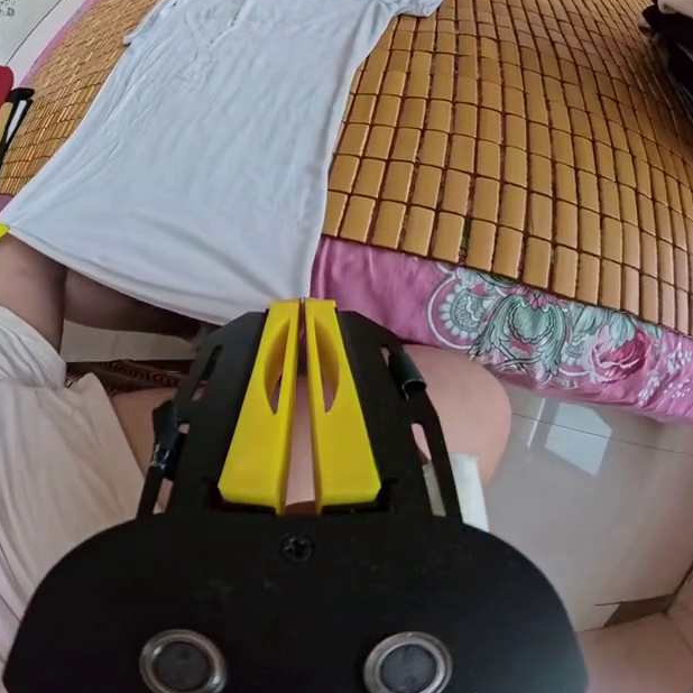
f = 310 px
> please estimate depth for the spot at pixel column 44, row 127
It's about 35.4 cm away.
> Is the spot at pixel column 169, row 554 less than 9 cm from the camera? Answer yes or no.
Yes
> What is the distance between the camera and the spot at pixel column 71, row 93?
Looks like 34.3 cm.
> Camera distance of the spot at pixel column 273, row 229?
The camera is 26.3 cm from the spot at pixel column 273, row 229.
> So how far away from us is the spot at pixel column 247, row 126 in this picture?
27.3 cm from the camera.
> Give me the range from the camera to the spot at pixel column 536, row 145.
Somewhere near 23.0 cm.
> How far is the spot at pixel column 169, row 554 from the spot at pixel column 247, row 126?
My estimate is 36.6 cm.
